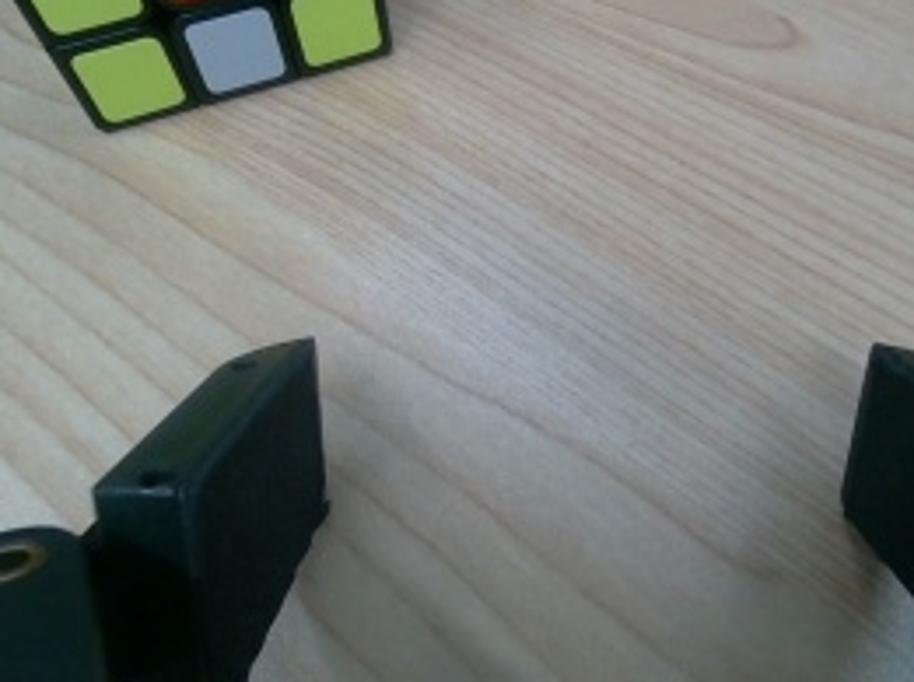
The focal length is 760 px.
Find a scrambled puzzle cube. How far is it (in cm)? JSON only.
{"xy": [180, 22], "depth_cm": 12.2}
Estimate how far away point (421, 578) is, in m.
0.10
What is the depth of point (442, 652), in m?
0.09
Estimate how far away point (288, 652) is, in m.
0.09
